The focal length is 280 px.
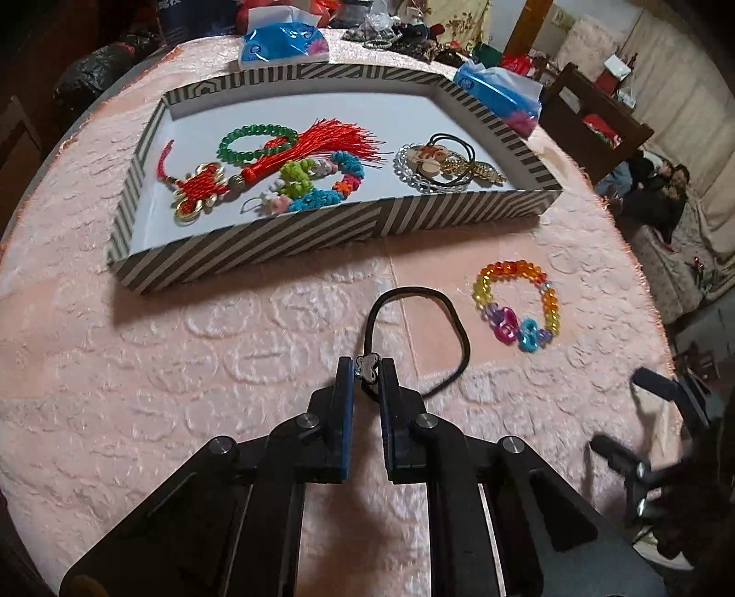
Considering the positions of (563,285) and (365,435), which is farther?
(563,285)

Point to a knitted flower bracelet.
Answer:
(317, 179)

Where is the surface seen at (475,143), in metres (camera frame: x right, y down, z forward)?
(0.119, -0.167, 0.250)

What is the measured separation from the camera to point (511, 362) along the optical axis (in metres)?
0.150

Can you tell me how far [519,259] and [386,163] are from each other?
4.98 inches

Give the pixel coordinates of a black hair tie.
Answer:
(416,291)

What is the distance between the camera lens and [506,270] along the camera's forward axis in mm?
177

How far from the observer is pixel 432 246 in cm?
17.6

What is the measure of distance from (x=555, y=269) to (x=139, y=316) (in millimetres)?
294

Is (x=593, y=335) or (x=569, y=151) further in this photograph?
(x=569, y=151)

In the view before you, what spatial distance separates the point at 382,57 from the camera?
367 mm

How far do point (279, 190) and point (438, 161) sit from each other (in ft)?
0.423

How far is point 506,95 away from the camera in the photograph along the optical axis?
0.895 feet

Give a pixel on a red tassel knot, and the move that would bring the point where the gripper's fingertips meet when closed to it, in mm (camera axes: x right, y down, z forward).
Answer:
[201,188], offset (-106, -108, 23)

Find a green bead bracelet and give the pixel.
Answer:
(257, 144)

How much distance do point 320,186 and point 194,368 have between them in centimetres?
13.9

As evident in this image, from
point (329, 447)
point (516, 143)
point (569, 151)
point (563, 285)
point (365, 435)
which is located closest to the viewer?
point (329, 447)

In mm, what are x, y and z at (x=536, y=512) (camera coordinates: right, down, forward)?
(41, 49, 43)

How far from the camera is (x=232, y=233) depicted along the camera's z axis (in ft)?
0.384

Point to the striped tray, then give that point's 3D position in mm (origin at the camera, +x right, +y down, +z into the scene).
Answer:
[257, 238], at (-51, -30, 127)

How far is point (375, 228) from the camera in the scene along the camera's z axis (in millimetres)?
156

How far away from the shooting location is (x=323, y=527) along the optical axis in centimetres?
9.8

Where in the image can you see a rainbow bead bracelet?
(517, 305)
